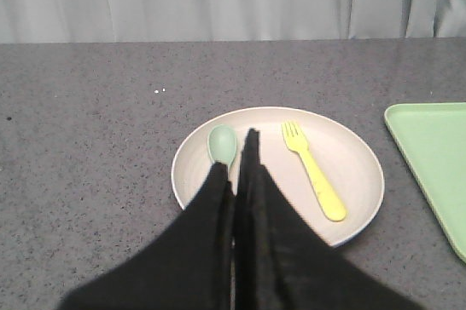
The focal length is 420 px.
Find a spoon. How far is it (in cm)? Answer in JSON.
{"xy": [222, 138], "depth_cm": 50.4}
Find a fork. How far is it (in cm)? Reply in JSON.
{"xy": [332, 206], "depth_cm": 43.0}
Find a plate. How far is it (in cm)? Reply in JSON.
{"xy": [351, 166], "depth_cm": 47.8}
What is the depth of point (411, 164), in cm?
47.7
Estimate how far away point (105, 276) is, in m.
0.063
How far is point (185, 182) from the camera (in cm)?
45.1
